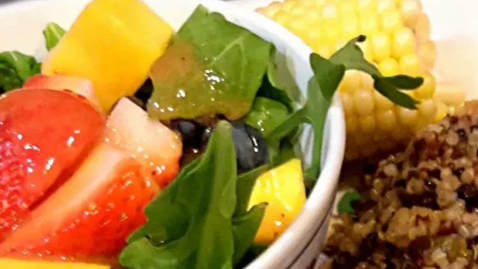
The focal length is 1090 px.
Query: Please compute the straight-line distance between the mango chunk at column 111, row 44 and the sliced strawberry at column 8, row 168. Report lengths in cm.
Result: 4.6 centimeters
Query: What's the distance to the sliced strawberry at column 8, row 168 from the camera position? Report lengths in cm.
Result: 22.3 centimeters
Query: How much distance separates the camera from the mango chunk at column 111, row 44? Report lengths in cm.
Result: 25.2 centimeters
